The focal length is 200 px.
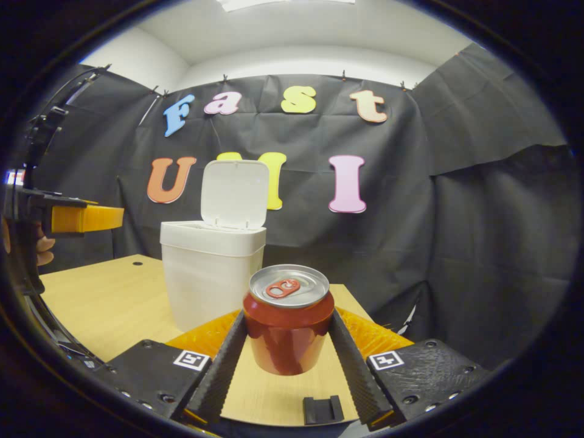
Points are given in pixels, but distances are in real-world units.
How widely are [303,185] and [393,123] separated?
61.6 centimetres

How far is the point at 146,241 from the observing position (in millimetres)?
890

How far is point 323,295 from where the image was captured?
0.361ft

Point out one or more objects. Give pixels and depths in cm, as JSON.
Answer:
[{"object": "red pop can", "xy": [289, 328], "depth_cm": 9.6}, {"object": "bin", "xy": [213, 280], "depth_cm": 33.1}]

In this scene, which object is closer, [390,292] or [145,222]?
[390,292]

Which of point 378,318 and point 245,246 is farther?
point 378,318

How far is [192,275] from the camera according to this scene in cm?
33.2

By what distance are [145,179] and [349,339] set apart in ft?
4.17

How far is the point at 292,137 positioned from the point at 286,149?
3.40 inches

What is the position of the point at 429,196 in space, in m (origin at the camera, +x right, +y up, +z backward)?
(0.650, 0.129, -0.749)

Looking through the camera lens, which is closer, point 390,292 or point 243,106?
point 390,292

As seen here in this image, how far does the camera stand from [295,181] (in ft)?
2.88

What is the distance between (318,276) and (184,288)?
1.117 feet

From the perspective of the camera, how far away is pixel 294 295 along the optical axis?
0.360ft

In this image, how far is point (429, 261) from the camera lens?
0.72m

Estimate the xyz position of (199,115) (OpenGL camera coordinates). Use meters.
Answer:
(-0.560, 0.720, -0.937)

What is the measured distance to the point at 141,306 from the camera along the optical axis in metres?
0.39

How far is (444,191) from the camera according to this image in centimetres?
66.2
